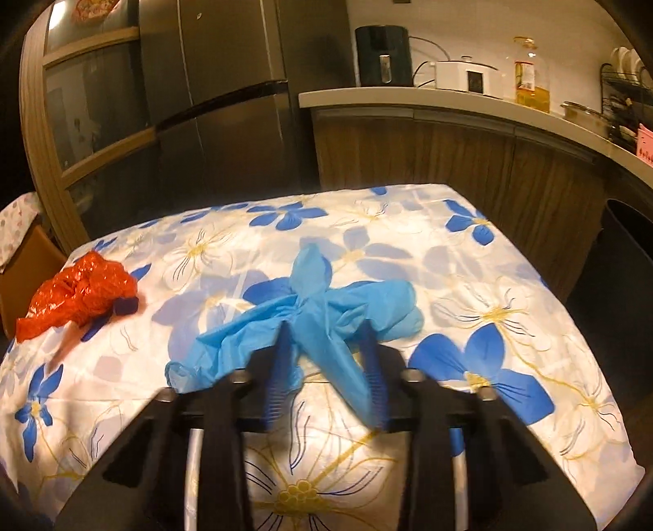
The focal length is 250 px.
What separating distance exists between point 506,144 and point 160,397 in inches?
30.92

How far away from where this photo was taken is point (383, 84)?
732 mm

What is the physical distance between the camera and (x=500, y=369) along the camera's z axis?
117mm

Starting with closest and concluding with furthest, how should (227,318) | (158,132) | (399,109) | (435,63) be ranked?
(227,318), (399,109), (435,63), (158,132)

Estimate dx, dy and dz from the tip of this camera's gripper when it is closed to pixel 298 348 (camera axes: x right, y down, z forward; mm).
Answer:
(-16, 7, 3)

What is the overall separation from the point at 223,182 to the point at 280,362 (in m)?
0.90

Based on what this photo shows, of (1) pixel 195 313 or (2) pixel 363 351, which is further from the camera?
(1) pixel 195 313

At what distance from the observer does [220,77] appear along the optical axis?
56.2cm

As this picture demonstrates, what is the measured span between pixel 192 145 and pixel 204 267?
831 millimetres

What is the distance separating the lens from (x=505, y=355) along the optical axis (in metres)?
0.12

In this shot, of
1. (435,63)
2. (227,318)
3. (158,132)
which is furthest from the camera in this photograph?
(158,132)

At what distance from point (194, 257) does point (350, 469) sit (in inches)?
8.96

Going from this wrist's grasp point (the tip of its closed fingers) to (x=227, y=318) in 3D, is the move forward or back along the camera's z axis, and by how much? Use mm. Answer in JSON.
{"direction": "forward", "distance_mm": 35}

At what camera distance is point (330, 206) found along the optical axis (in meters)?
0.32

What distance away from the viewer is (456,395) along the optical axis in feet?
0.23

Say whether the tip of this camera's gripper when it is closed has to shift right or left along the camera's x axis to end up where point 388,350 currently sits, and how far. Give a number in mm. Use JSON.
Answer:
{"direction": "right", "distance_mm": 24}

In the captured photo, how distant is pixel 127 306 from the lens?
180 millimetres

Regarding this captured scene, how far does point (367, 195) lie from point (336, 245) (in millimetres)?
153

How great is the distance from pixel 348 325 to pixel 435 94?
658mm

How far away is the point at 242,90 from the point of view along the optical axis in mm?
579

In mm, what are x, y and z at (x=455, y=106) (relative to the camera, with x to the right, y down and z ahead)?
(331, -411, 483)

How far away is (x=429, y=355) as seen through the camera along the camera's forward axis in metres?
0.13

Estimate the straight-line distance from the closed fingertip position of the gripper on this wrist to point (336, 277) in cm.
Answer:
7.0

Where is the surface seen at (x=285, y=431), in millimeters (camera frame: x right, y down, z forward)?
(-19, 78, 101)

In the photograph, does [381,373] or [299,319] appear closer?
[381,373]

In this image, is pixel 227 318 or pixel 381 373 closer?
pixel 381 373

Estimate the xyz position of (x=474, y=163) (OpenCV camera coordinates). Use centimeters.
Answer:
(41.4, -28.9, 56.9)
